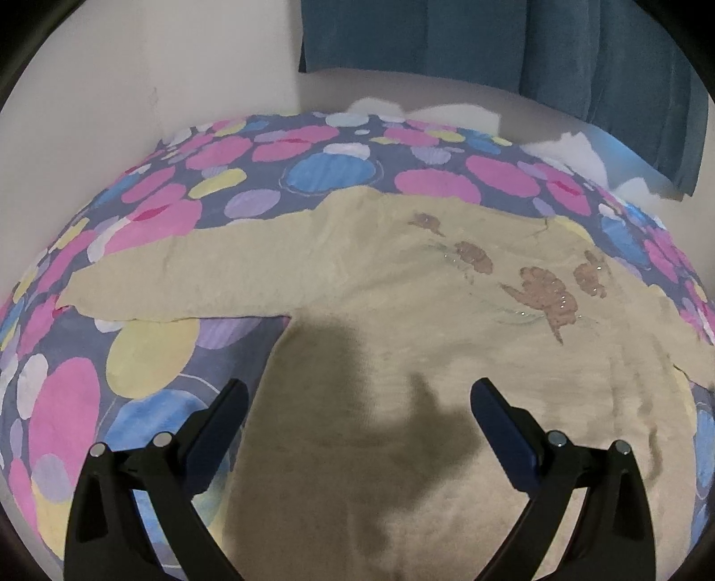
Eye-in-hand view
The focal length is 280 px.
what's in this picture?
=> A beige long-sleeved top with brown flower-like decorations is spread out on a colorful spotted sheet, with two black gripper parts in the foreground.
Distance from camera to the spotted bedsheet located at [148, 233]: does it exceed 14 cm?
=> Yep.
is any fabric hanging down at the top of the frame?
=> Yes, a dark blue-grey fabric that looks like a curtain hangs at the top right.
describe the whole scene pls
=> A beige top with brown floral decorations lies spread out on a sheet covered in pink, blue, yellow, white and purple spots. Behind it are a pale wall and a blue-grey hanging fabric. Two black gripper parts reach in from the bottom, and shadows fall across the top.
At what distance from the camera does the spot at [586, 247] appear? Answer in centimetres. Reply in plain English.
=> Its depth is about 28.8 cm.
